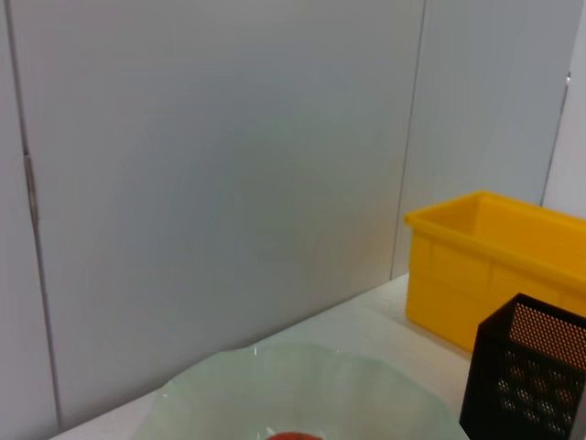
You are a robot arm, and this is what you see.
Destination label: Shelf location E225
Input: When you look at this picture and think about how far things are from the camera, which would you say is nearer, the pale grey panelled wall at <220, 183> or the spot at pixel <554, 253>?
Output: Pretty sure it's the pale grey panelled wall at <220, 183>.
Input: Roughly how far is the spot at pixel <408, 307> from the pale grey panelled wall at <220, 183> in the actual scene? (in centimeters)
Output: 25 centimetres or so.
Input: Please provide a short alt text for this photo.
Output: A pale green dish with a wavy rim, a black mesh container and a yellow bin stand on a white surface beside grey panels.
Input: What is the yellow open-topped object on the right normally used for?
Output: It is normally used for storing or carrying items.
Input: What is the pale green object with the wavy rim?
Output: A bowl or dish
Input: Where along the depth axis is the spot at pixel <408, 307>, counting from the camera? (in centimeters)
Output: That's 59 centimetres.
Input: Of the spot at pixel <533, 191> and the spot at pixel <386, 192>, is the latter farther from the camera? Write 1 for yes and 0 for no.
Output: 0
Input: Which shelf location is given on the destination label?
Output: E225
